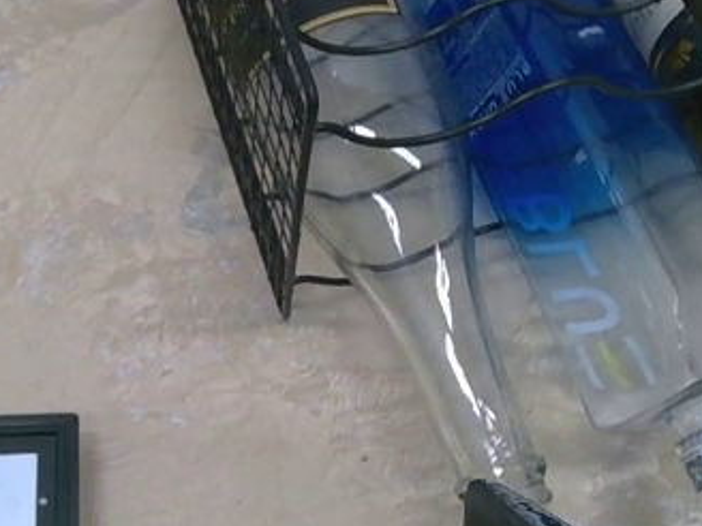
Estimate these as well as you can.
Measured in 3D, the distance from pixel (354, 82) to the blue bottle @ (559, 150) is 83 millimeters.
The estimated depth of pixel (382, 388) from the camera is 384 millimeters.
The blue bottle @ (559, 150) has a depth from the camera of 365 millimeters.
